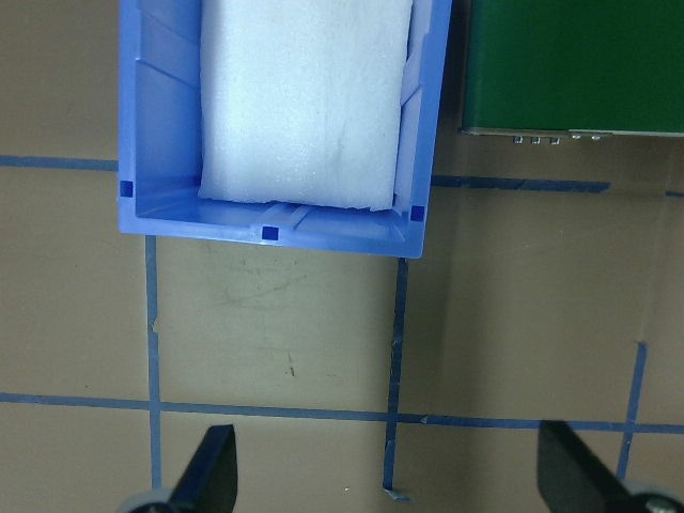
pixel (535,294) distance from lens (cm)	47.1
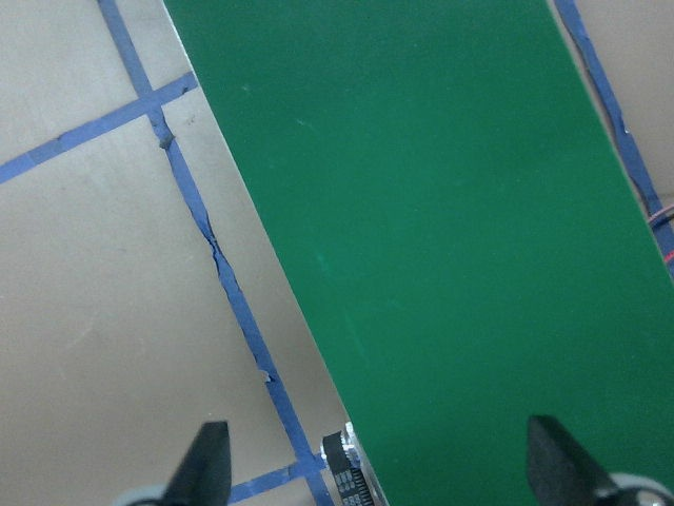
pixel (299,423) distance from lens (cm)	29.3
